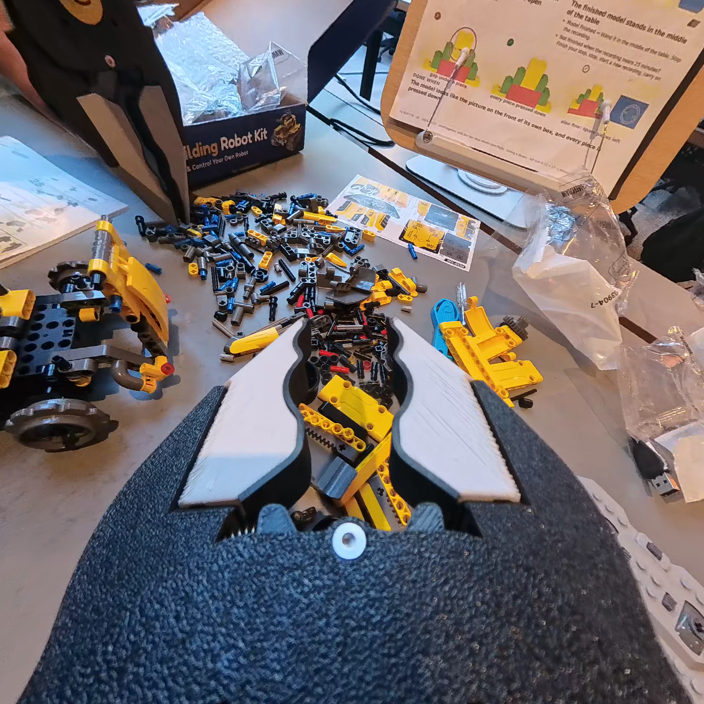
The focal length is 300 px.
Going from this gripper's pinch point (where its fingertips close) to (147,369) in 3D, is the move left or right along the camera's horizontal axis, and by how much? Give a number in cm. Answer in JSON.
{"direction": "left", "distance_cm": 12.7}

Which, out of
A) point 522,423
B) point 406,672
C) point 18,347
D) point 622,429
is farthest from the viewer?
point 622,429

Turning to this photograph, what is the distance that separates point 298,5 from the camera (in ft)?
1.531

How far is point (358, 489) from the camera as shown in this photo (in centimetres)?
18.0

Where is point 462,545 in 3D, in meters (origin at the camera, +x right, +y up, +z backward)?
(0.019, -0.034, -0.051)

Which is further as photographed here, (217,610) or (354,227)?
(354,227)

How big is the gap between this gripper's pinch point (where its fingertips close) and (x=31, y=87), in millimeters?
276

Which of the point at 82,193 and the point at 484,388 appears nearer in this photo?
the point at 484,388

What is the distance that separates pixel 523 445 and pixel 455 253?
1.103 feet

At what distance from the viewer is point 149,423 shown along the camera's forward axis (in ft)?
0.627

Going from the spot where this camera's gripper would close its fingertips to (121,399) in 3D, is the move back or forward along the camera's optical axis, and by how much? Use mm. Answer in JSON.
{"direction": "forward", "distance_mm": 44}

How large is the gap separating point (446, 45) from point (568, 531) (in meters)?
0.486

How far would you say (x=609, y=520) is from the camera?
6.70 inches

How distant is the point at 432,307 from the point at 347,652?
0.945ft

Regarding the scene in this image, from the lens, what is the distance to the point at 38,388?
0.169 meters

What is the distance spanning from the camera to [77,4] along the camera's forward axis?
0.596 feet

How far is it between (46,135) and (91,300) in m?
0.339

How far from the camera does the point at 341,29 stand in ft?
1.265

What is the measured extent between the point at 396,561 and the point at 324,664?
0.016 metres

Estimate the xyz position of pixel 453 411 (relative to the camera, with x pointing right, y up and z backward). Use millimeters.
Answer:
(29, -17, -84)

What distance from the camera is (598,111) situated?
331 mm

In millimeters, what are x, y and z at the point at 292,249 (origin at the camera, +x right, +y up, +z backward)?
(-61, 105, -304)

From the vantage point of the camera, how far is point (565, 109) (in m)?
0.336

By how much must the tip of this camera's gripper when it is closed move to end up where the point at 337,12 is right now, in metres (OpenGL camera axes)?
(-0.022, 0.504, -0.298)

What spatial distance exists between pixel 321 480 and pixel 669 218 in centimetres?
339.1

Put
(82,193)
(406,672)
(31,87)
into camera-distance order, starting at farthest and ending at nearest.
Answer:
1. (82,193)
2. (31,87)
3. (406,672)

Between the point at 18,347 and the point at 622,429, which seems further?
the point at 622,429
